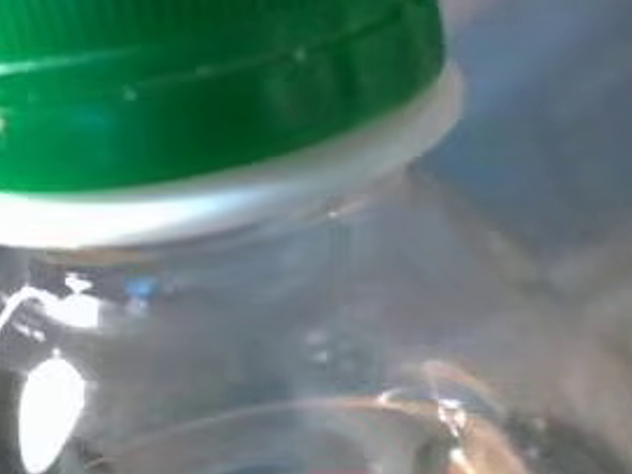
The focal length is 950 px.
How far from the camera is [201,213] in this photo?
0.191ft

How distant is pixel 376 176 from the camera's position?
0.060 m

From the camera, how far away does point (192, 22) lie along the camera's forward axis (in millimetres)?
55

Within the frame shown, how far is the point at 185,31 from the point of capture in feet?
0.179

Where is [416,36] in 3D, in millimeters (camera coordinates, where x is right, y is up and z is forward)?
(6, 12, 60)

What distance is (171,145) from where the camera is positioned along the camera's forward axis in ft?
0.185

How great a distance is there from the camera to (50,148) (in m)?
0.057

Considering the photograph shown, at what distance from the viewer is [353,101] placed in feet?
0.191

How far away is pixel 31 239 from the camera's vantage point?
0.061 meters

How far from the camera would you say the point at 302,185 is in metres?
0.059
